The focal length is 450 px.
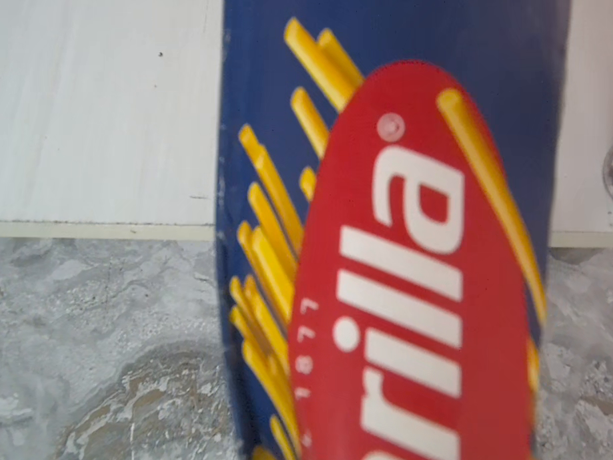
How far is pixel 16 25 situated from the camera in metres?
0.199

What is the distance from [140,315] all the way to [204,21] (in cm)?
12.8

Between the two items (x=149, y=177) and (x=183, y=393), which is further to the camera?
(x=183, y=393)

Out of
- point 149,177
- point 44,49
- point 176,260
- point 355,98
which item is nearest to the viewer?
point 355,98

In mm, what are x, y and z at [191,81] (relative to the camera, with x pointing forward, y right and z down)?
(181, -43, -53)

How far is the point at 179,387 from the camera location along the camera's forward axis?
0.212 meters

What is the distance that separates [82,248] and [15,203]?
0.067 m

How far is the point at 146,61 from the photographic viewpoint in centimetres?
18.7

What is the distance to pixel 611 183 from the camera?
0.478 feet

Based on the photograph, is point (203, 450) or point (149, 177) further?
point (203, 450)

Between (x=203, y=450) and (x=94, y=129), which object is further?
(x=203, y=450)

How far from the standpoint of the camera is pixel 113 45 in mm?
191

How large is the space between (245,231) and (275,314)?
0.014 meters

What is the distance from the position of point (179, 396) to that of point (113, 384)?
0.104ft

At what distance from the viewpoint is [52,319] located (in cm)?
22.9

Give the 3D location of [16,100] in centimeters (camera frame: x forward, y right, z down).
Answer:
(18.8, -10.9, -4.6)

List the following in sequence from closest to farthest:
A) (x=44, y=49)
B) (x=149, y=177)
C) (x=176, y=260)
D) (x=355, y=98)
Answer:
(x=355, y=98) → (x=149, y=177) → (x=44, y=49) → (x=176, y=260)

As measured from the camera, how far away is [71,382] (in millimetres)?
219

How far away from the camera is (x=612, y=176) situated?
5.74 inches

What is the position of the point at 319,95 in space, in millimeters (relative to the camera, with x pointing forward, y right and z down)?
(66, 2, -18)

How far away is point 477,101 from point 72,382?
222mm

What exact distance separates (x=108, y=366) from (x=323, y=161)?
19.4 cm

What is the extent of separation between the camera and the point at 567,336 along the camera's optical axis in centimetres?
19.5
